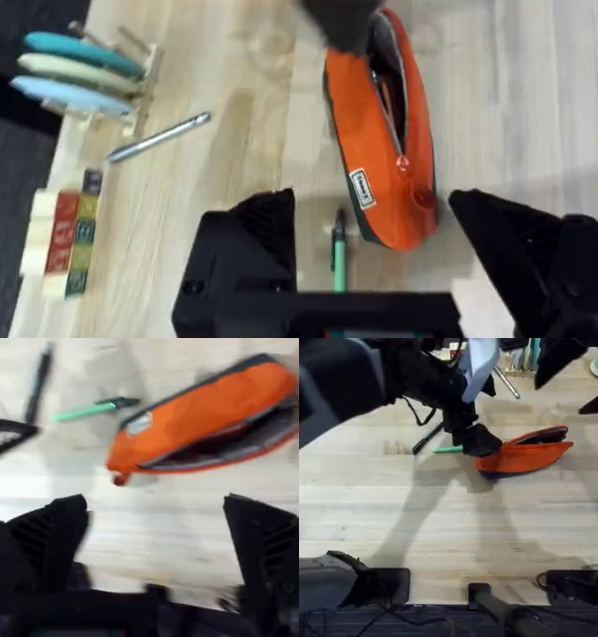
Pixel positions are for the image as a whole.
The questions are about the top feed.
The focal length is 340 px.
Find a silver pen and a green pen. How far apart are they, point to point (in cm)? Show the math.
Silver pen: at (159, 138), depth ≈ 42.0 cm
Green pen: at (338, 258), depth ≈ 34.8 cm
Difference across the image ≈ 24.9 cm
Depth difference = 42.0 - 34.8 = 7.2 cm
Total distance = √(difference across the image² + depth difference²) = √(24.9² + 7.2²) = 25.9 cm
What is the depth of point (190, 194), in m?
0.404
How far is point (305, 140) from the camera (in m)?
0.390
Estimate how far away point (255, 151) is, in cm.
40.0
